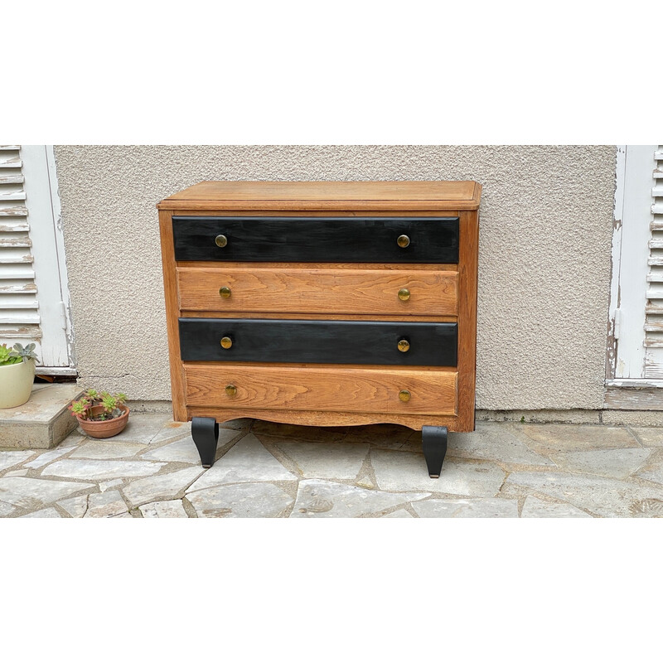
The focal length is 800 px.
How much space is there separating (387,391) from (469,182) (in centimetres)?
99

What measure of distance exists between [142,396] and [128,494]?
0.91 metres

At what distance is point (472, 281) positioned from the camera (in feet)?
9.88

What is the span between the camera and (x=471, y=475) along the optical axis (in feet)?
10.8

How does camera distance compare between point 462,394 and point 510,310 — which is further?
point 510,310

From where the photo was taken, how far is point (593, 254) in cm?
362

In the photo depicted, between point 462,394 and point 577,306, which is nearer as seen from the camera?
point 462,394

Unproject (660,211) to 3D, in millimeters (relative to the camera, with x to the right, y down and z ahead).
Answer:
(1451, -528, 3533)

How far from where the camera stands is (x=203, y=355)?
3234mm

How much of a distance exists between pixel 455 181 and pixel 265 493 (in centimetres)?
155

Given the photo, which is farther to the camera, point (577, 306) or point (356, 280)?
point (577, 306)

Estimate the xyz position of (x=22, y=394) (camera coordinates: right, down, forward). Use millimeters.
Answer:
(-1455, 299, 3779)

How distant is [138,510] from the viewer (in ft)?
10.0

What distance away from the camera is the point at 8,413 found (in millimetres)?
3703

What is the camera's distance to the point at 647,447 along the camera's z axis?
3523 millimetres

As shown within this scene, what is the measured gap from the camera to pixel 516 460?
11.3 feet

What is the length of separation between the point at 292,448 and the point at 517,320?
1199 mm

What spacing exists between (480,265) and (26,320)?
2.23 m

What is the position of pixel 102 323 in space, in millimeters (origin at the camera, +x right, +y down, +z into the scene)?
(-1131, -39, 3959)

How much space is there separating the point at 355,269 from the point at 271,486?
93 cm

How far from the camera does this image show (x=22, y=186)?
384cm
